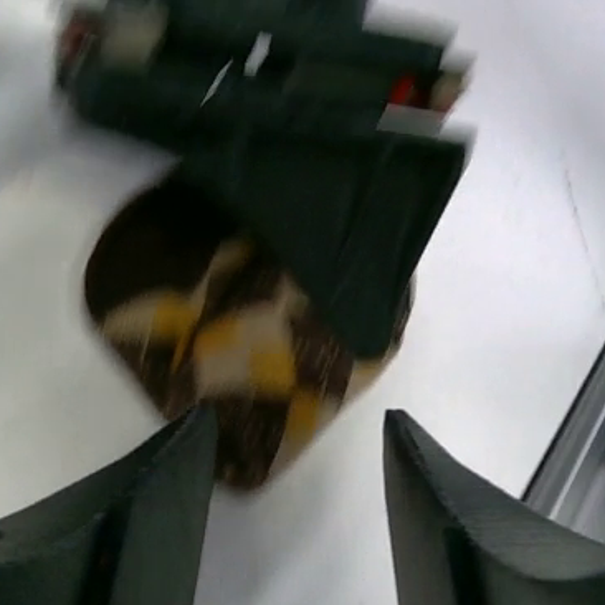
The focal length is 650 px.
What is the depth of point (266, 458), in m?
0.190
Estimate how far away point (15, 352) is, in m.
0.192
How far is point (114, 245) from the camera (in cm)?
20.1
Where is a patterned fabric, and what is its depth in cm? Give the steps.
Location: (202, 314)
Opposite edges: (131, 202), (339, 410)
Apparent size = √((339 - 131)² + (410 - 202)²) = 294 px
Physical size ≈ 9.5 cm
Depth = focal length × physical size / apparent size = 650 × 9.5 / 294 = 21.0 cm
